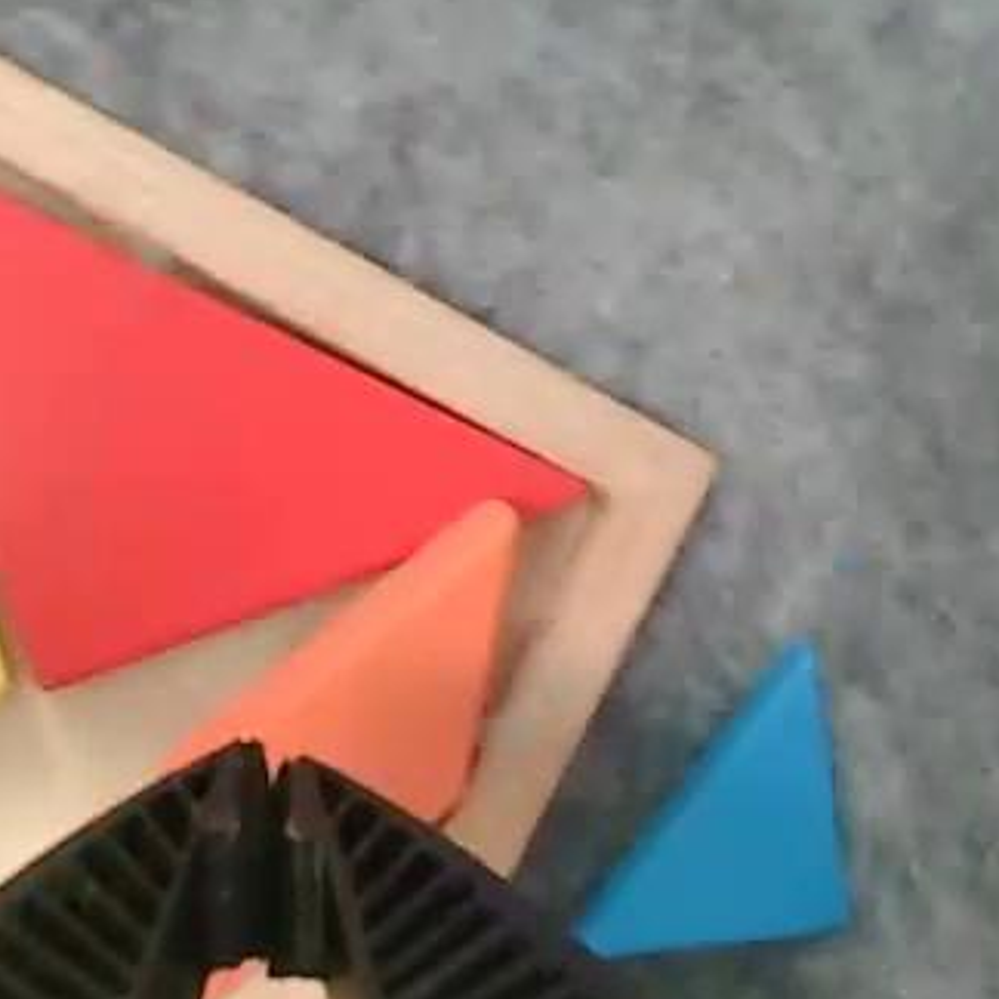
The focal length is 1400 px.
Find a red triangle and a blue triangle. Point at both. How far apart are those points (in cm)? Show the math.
Red triangle: at (177, 470), depth: about 16.4 cm
Blue triangle: at (741, 861), depth: about 17.3 cm
Difference across the image: about 8.4 cm
Depth difference = 17.3 - 16.4 = 0.9 cm
Distance = sqrt(difference across the image^2 + depth difference^2) = sqrt(8.4^2 + 0.9^2) = 8.4 cm
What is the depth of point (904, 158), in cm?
18.3
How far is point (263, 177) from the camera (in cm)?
17.6
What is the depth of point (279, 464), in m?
0.165
